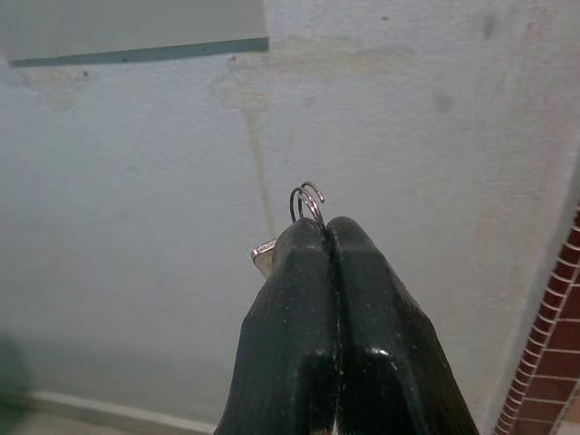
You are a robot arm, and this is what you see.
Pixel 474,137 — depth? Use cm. 32.7cm.
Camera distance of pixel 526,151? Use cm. 32.3cm.
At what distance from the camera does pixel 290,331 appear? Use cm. 5.9cm.
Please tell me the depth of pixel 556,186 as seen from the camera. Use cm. 33.2cm.
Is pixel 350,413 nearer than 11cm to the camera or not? Yes.
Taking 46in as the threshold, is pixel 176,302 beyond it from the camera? No.
